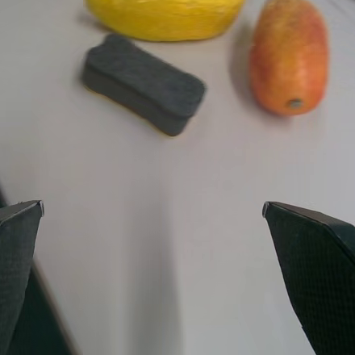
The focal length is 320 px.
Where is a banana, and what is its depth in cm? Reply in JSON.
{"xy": [163, 15], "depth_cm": 22.9}
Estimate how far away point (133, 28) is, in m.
0.237
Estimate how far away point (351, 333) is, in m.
0.063
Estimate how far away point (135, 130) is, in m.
0.221
